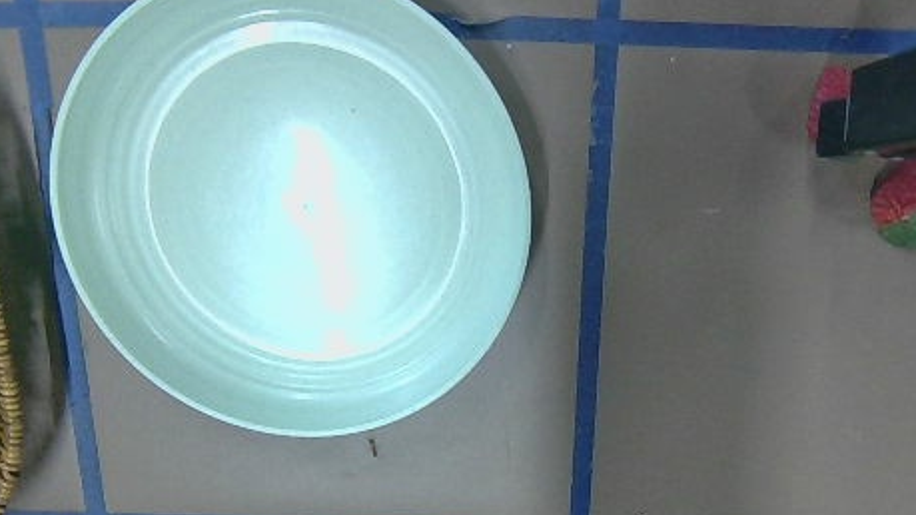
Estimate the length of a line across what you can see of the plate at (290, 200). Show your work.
Physical size ≈ 19.4 cm
Edge pixels: (50, 196), (527, 196)
Size in the image = 527 − 50 = 477 px
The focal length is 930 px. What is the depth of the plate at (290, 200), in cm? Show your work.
Depth = focal length × physical size ÷ size in the image = 930 × 19.4 ÷ 477 = 37.8 cm
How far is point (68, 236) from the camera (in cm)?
38.6
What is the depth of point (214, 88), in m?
0.383
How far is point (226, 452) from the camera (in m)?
0.449
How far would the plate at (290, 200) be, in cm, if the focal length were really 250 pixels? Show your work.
Depth = focal length × physical size ÷ size in the image = 250 × 19.4 ÷ 477 = 10.2 cm
